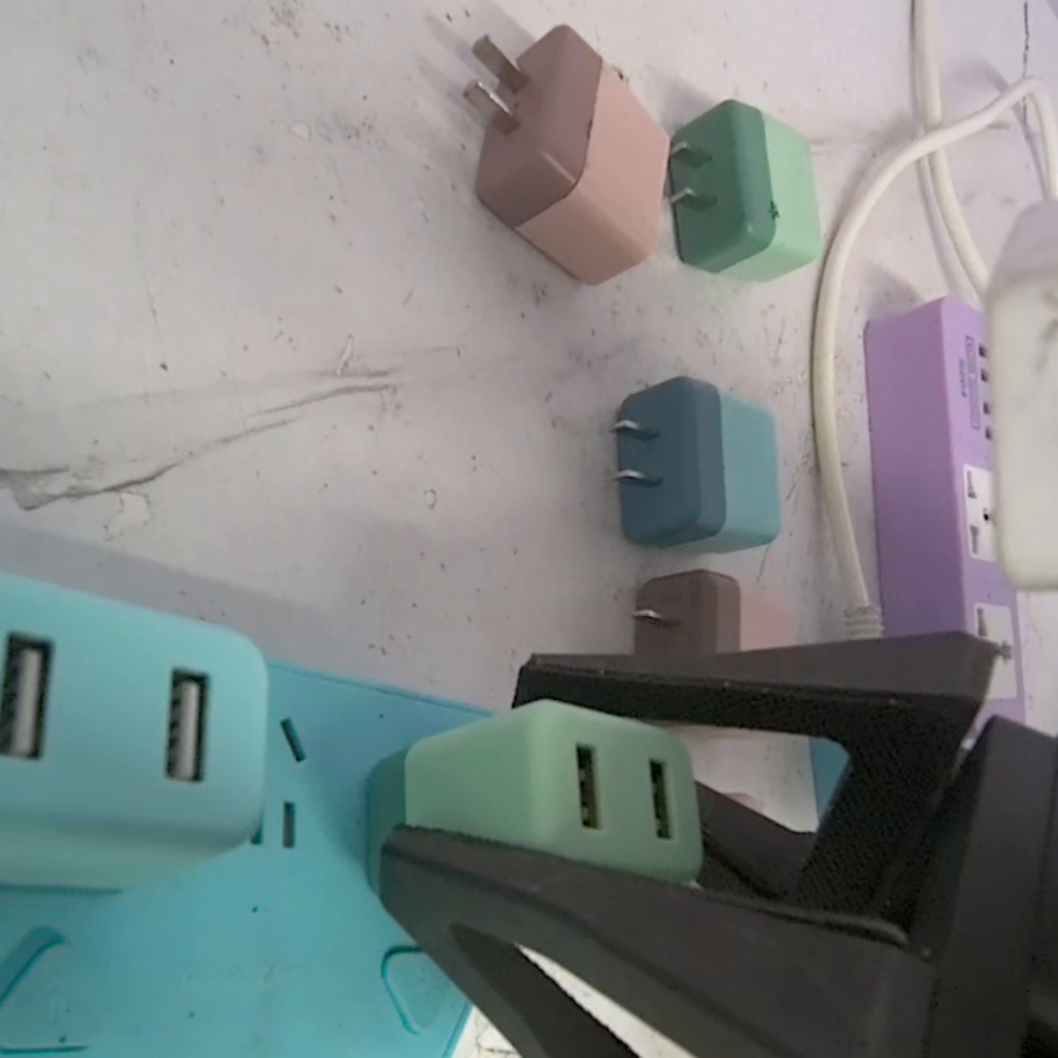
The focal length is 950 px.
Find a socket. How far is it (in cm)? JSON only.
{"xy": [198, 996], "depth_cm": 14.7}
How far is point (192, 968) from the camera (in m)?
0.15
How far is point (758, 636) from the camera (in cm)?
27.3
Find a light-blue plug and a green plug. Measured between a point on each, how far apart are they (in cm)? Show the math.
Light-blue plug: pixel (52, 750), depth ≈ 11.0 cm
Green plug: pixel (540, 792), depth ≈ 14.6 cm
Gap across the image ≈ 6.0 cm
Depth gap = 14.6 - 11.0 = 3.6 cm
Distance = sqrt(gap across the image^2 + depth gap^2) = sqrt(6.0^2 + 3.6^2) = 7.0 cm
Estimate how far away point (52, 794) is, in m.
0.11
